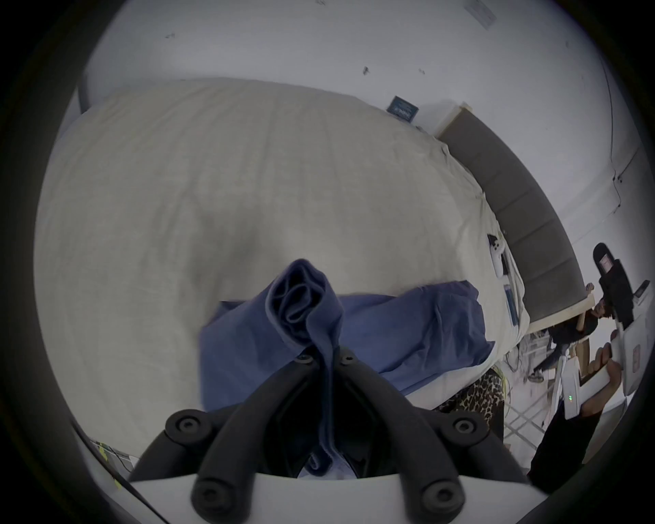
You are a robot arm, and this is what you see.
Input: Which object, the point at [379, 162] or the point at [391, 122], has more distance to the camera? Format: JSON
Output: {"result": "point at [391, 122]"}
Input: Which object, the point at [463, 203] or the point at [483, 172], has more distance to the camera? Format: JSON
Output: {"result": "point at [483, 172]"}
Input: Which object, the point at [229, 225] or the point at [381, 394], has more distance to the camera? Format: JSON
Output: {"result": "point at [229, 225]"}
